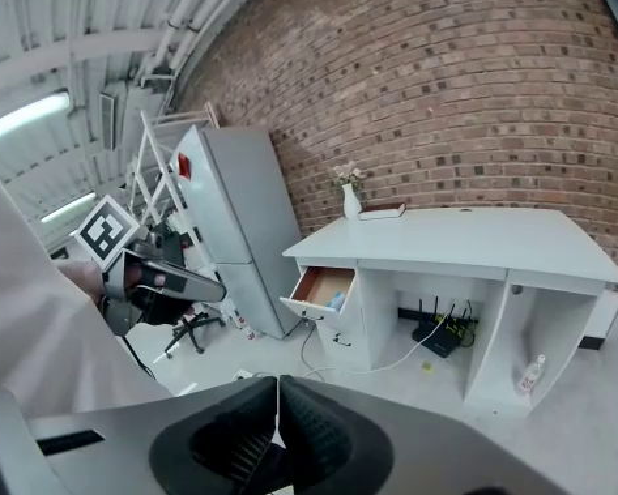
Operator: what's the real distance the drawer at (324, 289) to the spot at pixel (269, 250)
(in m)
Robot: About 0.55 metres
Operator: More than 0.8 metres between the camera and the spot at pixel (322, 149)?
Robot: Yes
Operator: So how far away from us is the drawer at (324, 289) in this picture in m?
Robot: About 1.09 metres
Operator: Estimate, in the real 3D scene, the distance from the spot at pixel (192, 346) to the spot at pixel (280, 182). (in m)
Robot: About 1.85 metres
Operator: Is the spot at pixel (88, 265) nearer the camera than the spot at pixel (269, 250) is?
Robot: Yes
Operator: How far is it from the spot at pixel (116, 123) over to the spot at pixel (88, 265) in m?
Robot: About 3.14 metres
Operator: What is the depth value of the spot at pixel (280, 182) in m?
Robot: About 1.54 metres
